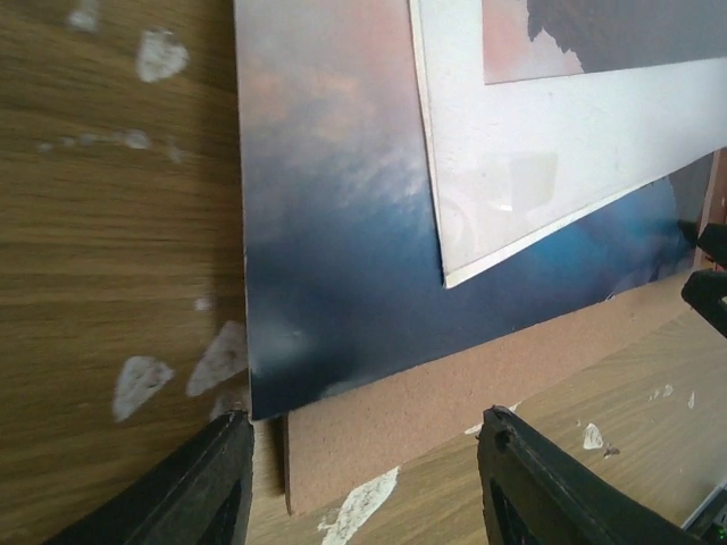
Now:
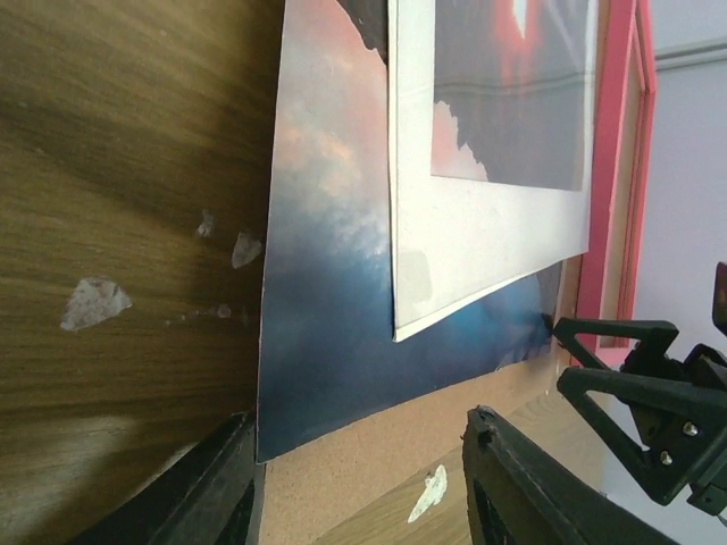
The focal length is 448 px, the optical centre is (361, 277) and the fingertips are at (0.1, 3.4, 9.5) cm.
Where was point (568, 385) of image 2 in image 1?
[696, 294]
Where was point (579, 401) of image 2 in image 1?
[712, 309]
